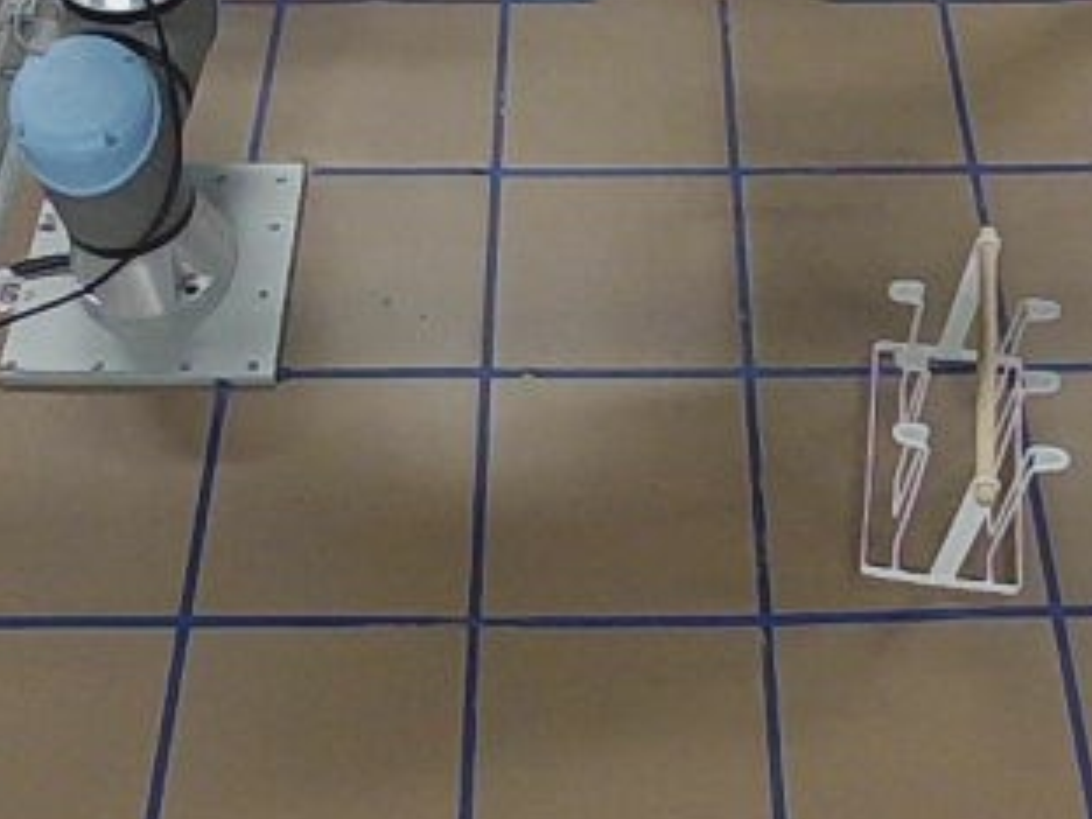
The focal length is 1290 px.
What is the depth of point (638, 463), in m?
1.134
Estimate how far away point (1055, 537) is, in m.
1.095
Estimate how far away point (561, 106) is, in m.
1.341
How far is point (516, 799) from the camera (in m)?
0.991
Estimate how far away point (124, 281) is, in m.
1.146
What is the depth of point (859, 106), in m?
1.343
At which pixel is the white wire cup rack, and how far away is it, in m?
(943, 414), 1.151 m
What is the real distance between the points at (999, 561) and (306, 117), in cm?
81.5
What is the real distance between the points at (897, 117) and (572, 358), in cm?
44.4
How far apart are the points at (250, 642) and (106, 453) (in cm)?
23.4
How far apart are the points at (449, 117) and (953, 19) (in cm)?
55.5
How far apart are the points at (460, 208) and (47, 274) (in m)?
0.392
